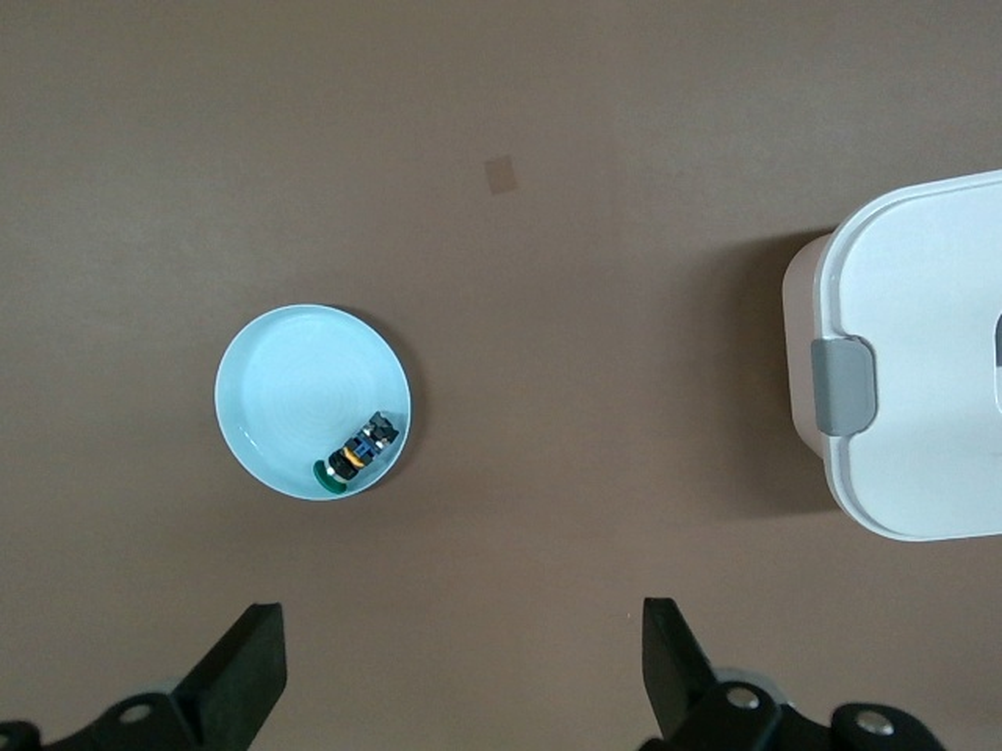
Operator: Across, is the light blue plate bigger than 14cm?
Robot: yes
